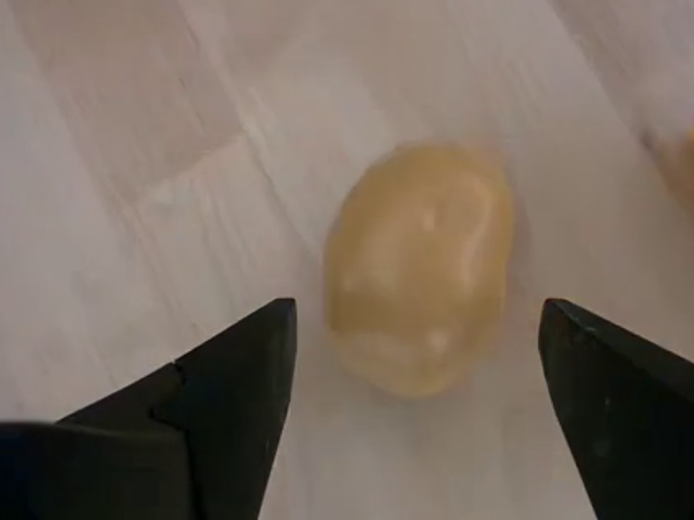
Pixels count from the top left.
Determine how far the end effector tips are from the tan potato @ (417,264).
0.5 in
